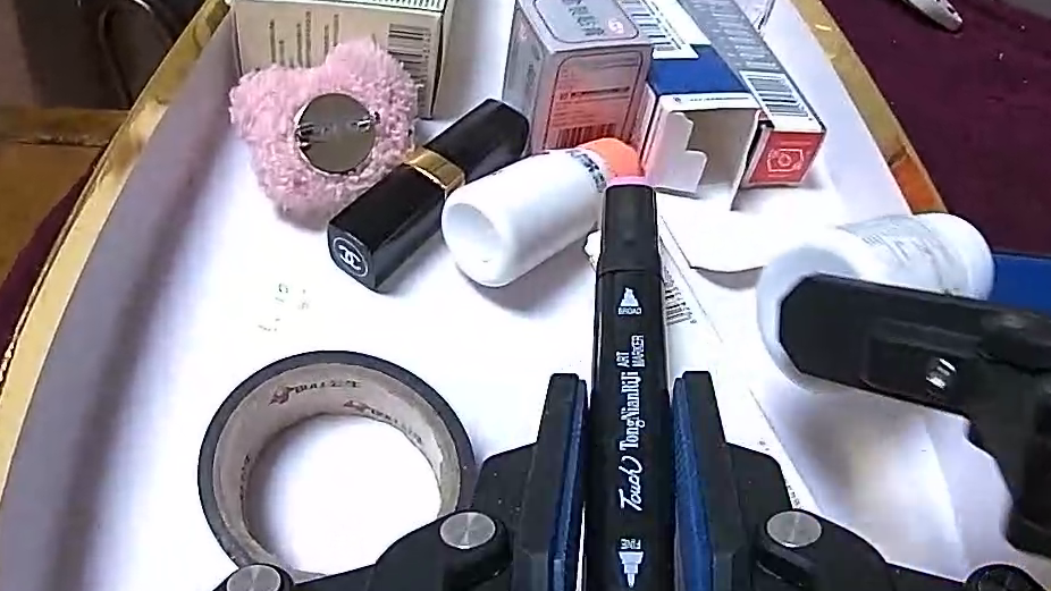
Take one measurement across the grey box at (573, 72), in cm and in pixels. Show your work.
Actual span ≈ 4.5 cm
Edges: (505, 72), (647, 72)
Span in pixels = 647 − 505 = 142 px
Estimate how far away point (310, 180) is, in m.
0.175
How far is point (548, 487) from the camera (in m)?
0.086
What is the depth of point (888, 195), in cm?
22.2
